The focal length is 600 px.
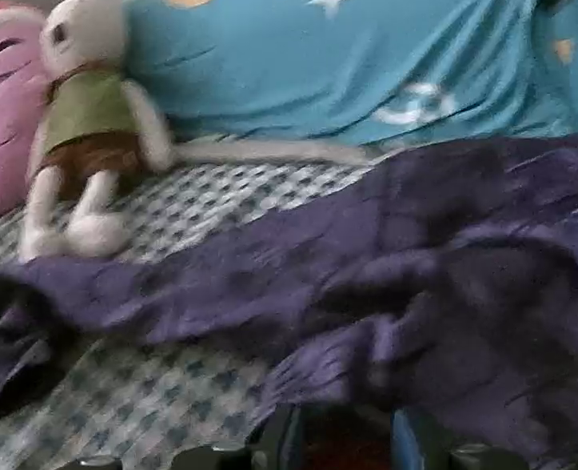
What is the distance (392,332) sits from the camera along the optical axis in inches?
9.65

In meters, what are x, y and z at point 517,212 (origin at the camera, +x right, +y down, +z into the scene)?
(0.141, -0.015, 0.351)

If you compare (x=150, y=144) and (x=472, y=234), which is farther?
(x=150, y=144)

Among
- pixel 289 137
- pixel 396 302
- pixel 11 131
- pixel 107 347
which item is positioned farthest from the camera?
pixel 11 131

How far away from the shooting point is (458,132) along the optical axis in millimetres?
474

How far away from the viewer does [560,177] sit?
1.173ft

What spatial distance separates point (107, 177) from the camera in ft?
1.807

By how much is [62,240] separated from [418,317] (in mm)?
364

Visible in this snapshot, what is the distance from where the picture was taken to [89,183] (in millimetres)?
544

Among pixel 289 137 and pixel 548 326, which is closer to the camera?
pixel 548 326

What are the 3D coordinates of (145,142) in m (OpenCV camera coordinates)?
(-0.148, -0.096, 0.601)

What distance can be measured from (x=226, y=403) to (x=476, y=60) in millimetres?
325

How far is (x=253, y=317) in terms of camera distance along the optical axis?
12.42 inches

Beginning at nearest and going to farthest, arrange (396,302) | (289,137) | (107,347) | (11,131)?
(396,302) < (107,347) < (289,137) < (11,131)

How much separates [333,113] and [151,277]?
0.872ft

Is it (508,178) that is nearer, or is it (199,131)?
(508,178)

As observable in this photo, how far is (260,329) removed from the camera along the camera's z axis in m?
0.315

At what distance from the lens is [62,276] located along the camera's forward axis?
1.228ft

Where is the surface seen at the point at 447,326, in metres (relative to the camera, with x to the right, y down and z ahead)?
(0.068, 0.039, 0.250)

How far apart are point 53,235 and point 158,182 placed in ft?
0.442

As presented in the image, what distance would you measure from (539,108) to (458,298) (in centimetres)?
23.2

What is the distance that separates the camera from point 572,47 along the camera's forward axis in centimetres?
40.0

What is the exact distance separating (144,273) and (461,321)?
0.194m
